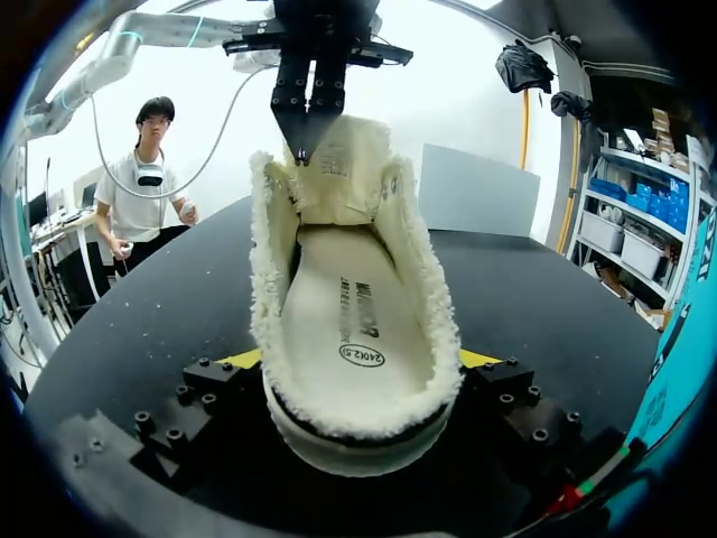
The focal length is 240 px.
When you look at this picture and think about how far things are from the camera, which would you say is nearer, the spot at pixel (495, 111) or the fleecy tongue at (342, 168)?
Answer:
fleecy tongue at (342, 168)
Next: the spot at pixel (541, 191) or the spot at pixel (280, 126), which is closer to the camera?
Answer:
spot at pixel (280, 126)
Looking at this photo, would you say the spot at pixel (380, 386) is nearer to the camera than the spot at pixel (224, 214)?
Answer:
Yes
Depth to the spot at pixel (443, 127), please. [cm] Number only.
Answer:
131.5
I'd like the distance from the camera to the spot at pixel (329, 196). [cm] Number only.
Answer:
16.4
